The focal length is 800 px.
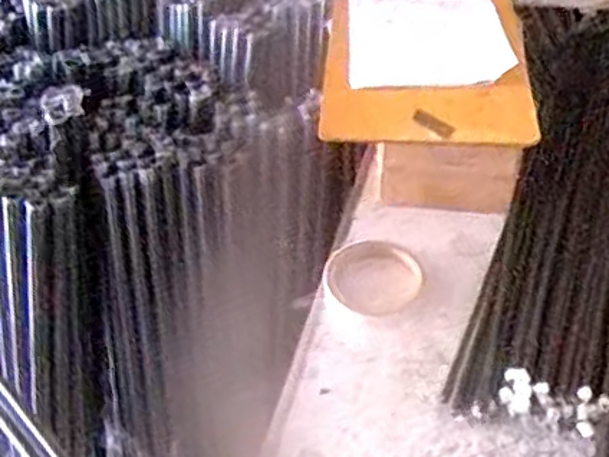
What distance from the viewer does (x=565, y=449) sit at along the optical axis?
2.016 ft

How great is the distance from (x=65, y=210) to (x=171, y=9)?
337 mm

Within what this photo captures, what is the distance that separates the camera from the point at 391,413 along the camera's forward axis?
25.37 inches

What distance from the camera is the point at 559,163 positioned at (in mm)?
823

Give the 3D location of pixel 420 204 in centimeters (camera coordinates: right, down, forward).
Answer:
(11.4, -2.4, 80.2)

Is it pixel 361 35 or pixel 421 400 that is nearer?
pixel 421 400

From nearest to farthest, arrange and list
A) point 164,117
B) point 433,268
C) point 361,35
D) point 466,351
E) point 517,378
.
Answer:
point 517,378
point 466,351
point 433,268
point 361,35
point 164,117

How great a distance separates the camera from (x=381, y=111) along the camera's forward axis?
0.74 m

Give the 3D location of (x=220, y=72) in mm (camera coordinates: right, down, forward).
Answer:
(-116, -215, 1098)

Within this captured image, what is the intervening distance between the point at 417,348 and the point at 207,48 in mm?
600

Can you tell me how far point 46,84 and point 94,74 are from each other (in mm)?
67

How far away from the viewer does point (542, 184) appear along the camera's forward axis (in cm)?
79.3

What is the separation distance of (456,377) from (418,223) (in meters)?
0.18

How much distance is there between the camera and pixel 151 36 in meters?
1.13

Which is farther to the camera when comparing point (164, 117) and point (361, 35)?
point (164, 117)

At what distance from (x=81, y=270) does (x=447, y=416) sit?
541 millimetres

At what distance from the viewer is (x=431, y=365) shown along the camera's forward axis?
674mm

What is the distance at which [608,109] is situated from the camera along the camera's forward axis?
0.90m

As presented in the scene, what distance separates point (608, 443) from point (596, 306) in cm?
12.1

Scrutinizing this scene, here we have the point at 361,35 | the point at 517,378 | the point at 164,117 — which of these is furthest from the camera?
the point at 164,117

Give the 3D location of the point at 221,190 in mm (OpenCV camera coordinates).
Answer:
(-106, -49, 1030)

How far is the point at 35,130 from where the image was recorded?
3.317 feet
